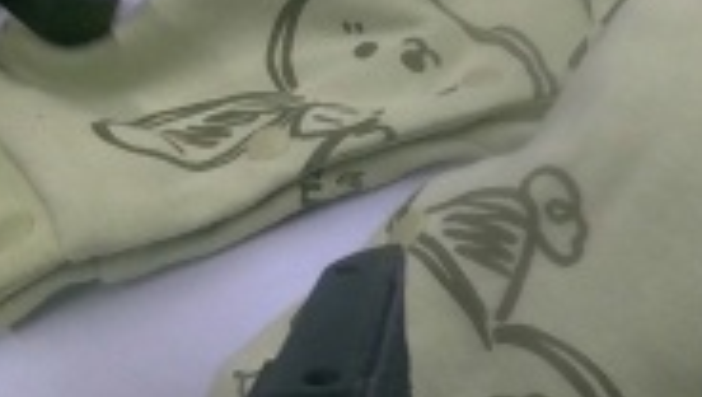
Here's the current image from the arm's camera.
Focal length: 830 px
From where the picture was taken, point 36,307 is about 17.0 centimetres away.
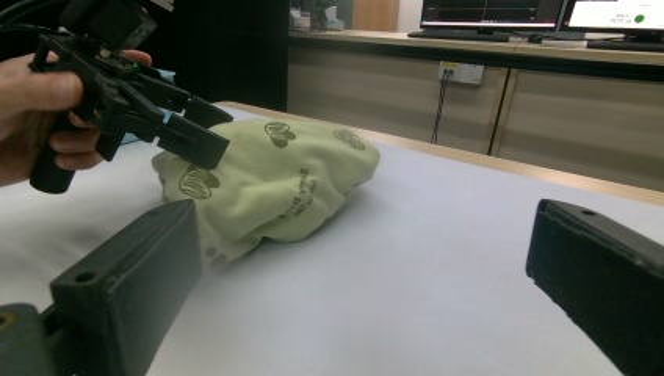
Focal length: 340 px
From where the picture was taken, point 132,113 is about 19.3 centimetres away.
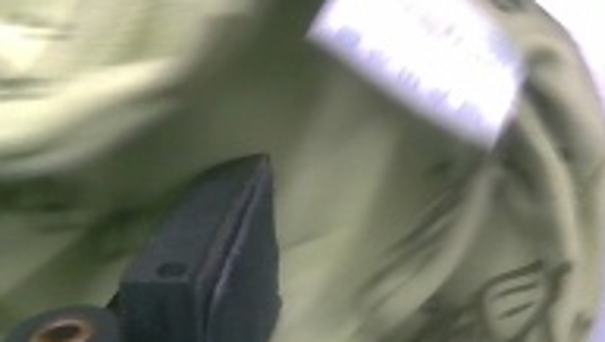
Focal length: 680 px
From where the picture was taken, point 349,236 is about 12.0 centimetres away.
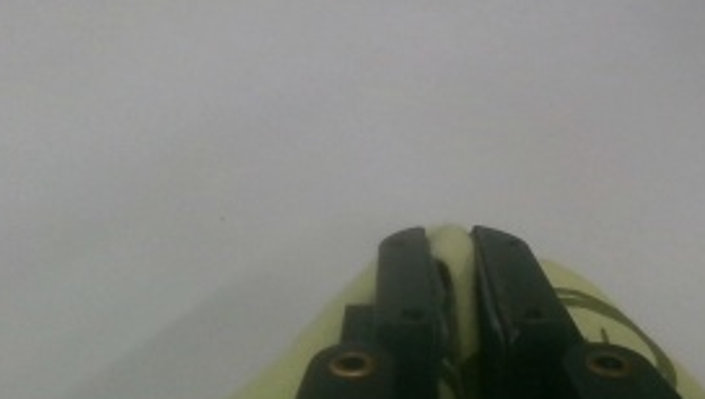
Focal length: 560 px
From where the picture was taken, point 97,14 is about 21.6 centimetres away.
